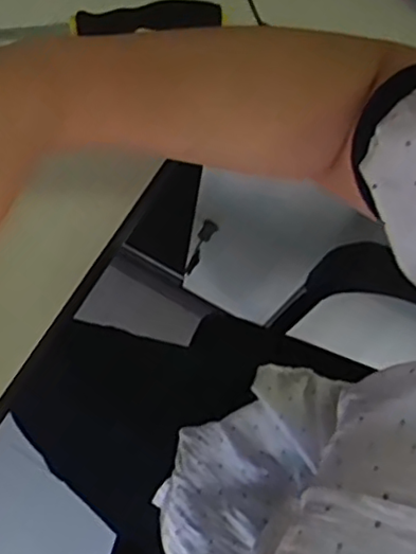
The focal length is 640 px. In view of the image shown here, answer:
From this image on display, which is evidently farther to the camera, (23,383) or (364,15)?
(23,383)

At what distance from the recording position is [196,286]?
1039mm

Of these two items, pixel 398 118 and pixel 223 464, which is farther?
pixel 223 464

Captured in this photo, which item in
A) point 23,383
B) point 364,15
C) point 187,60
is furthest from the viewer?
point 23,383

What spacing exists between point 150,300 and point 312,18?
0.706m

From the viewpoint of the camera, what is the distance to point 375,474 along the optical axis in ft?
0.961

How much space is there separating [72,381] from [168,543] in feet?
0.647

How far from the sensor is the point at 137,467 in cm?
62.3

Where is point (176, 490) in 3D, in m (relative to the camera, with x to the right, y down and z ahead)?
(-0.025, 0.157, 0.509)

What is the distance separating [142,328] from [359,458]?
2.881ft

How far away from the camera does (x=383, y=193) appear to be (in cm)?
29.3

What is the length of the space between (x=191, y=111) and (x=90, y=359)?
40.7 centimetres

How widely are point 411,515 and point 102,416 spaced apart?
16.27 inches

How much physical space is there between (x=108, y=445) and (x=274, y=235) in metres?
0.326

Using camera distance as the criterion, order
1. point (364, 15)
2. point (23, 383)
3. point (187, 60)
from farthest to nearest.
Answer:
point (23, 383) → point (364, 15) → point (187, 60)

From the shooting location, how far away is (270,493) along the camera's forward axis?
0.512 meters

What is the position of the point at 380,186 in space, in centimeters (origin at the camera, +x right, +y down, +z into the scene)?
(7.6, -4.1, 29.2)

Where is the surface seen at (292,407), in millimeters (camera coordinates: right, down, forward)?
(63, 97, 518)

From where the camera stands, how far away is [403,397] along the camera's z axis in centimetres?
30.7

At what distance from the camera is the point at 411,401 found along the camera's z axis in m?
0.302

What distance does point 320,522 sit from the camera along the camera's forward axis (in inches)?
11.78

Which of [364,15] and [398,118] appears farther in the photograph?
[364,15]

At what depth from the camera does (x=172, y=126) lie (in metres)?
0.291
